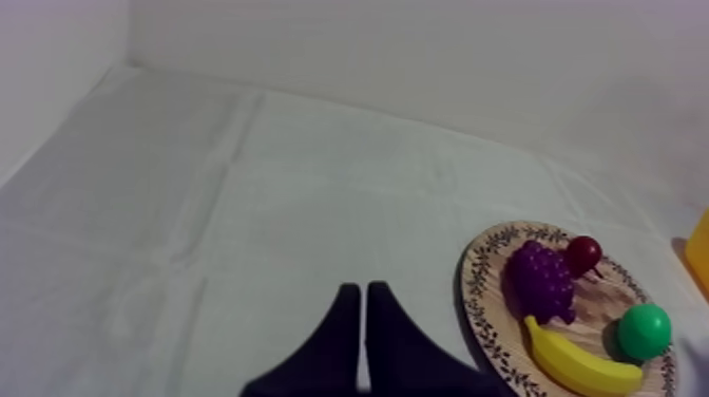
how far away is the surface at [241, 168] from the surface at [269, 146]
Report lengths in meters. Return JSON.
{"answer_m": 0.068}
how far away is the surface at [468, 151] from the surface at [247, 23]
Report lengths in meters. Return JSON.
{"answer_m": 0.423}
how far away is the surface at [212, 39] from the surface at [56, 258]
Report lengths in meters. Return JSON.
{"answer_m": 0.456}
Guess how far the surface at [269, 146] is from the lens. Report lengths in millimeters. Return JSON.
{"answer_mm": 525}
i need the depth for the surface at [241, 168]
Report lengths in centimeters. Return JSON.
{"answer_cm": 47.0}
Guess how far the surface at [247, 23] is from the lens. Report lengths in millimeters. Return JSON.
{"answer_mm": 605}
